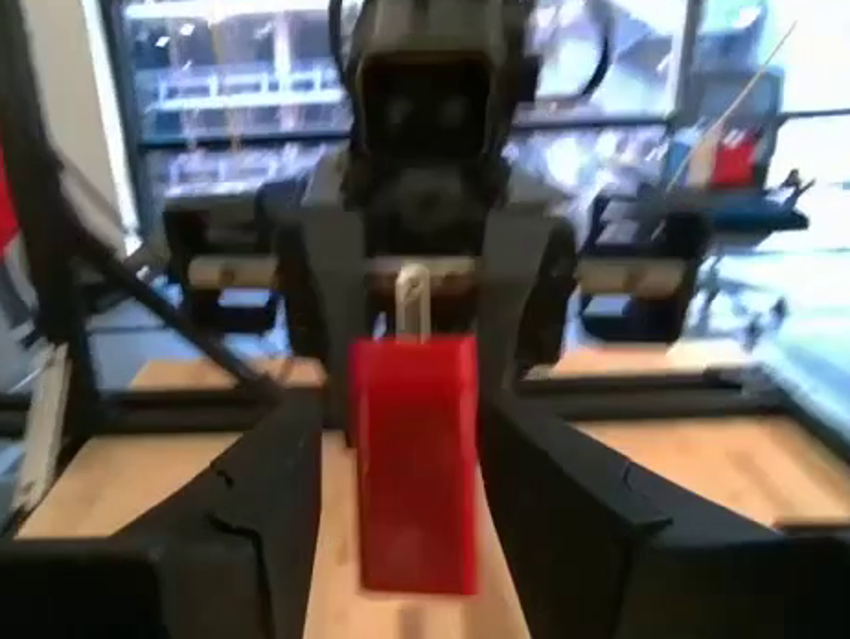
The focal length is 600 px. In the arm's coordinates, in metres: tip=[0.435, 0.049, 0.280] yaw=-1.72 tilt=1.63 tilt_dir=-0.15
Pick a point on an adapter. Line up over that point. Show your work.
Adapter: at (414, 459)
Spot straight below the gripper: (417, 599)
Offset right in the picture ≈ 0.001 m
Offset up in the picture ≈ 0.011 m
Picture right, in the arm's axes = (cos(yaw), sin(yaw)) = (cos(-1.72), sin(-1.72)) = (-0.149, -0.989)
Picture up, in the arm's axes = (-sin(yaw), cos(yaw)) = (0.989, -0.149)
Move = offset right × picture right + offset up × picture up = 0.001 × (-0.149, -0.989) + 0.011 × (0.989, -0.149) = (0.011, -0.003) m
New position = tip + move = (0.435, 0.049) + (0.011, -0.003) = (0.446, 0.046) m
Length of the move = √(0.011² + (-0.003)²) = 0.011 m
Lined up before the move (within 0.02 m)? 0.011 < 0.02, so yes
